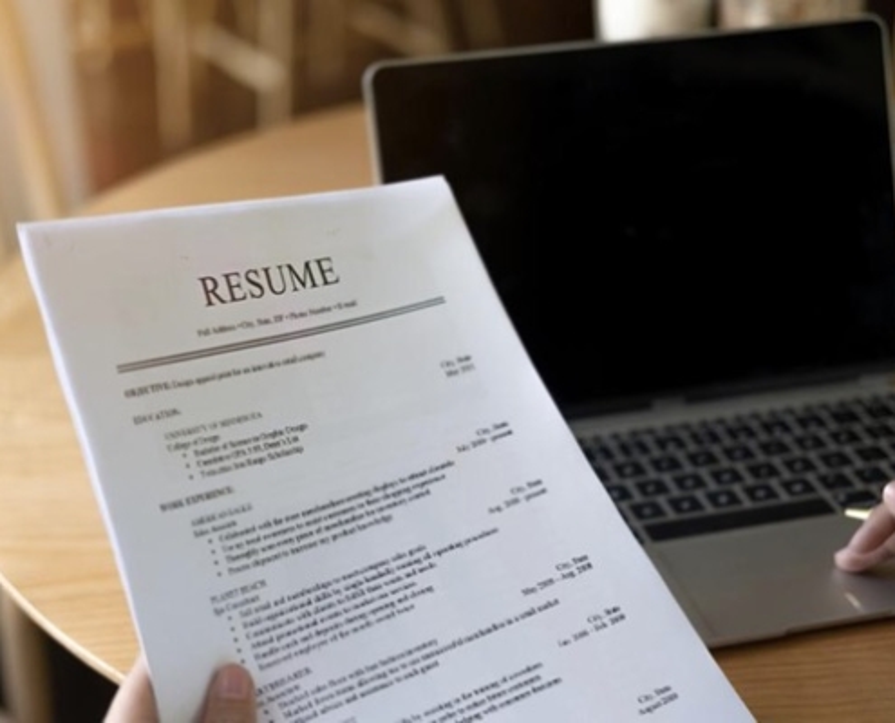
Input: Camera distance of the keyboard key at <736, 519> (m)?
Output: 0.840
